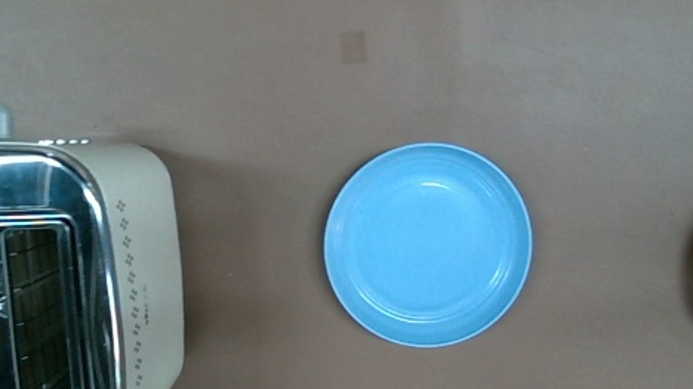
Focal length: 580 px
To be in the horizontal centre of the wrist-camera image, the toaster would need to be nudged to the right.
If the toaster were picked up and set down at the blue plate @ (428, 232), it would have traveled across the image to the right.
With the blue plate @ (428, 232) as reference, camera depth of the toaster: closer.
